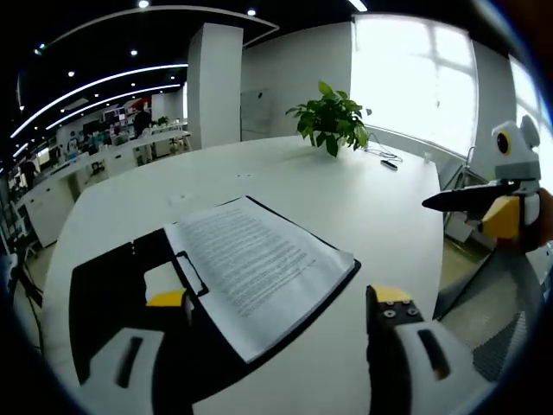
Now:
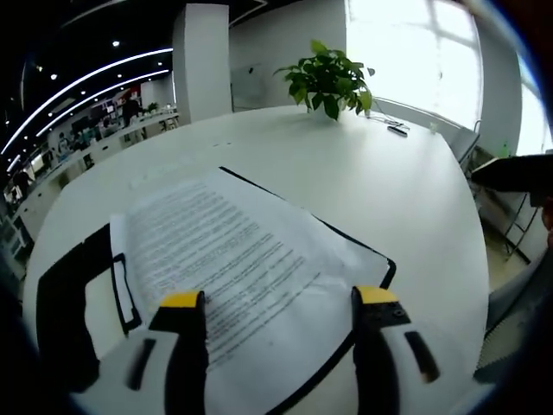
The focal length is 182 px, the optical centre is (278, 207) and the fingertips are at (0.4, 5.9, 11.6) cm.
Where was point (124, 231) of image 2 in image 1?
[182, 235]
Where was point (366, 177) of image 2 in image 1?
[359, 205]
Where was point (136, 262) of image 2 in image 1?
[200, 256]
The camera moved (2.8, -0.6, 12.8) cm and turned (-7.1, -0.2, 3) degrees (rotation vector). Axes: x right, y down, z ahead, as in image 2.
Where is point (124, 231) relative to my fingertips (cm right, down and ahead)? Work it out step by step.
Match in image 1: (182, 235)
Lens distortion: too large to triangulate
Depth by eye: about 17.3 cm
Right of the camera: about -20.0 cm
Down from the camera: about 3.1 cm
From the fingertips = (right, down, depth) - fingertips = (-20.0, 3.1, 17.3) - (0.4, 5.9, 11.6) = (-20.4, -2.8, 5.7) cm
Between the fingers? no
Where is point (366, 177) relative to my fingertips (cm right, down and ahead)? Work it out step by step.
Match in image 1: (359, 205)
Lens distortion: too large to triangulate
Depth by eye: about 28.7 cm
Right of the camera: about 15.3 cm
Down from the camera: about -5.2 cm
From the fingertips = (right, down, depth) - fingertips = (15.3, -5.2, 28.7) - (0.4, 5.9, 11.6) = (14.9, -11.1, 17.1) cm
Between the fingers? no
